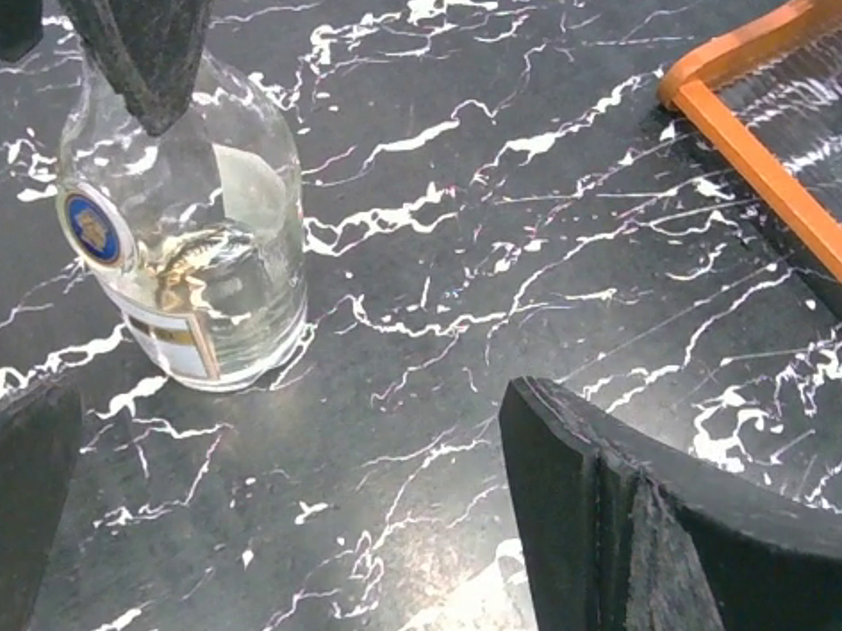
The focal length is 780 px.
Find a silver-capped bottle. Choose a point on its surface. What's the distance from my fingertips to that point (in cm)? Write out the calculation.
Where the fingertips would meet: pixel (292, 394), depth ≈ 14.9 cm
Silver-capped bottle: pixel (177, 200), depth ≈ 25.2 cm
Forward = object depth - fingertip depth = 25.2 - 14.9 = 10.3 cm
Right of the fingertips ≈ -4.3 cm
Down from the fingertips ≈ -5.1 cm
Total distance = √(forward² + right² + down²) = √(10.3² + (-4.3)² + (-5.1)²) = 12.3 cm
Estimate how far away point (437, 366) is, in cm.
38.9
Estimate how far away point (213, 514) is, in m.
0.358
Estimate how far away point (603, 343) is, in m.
0.394
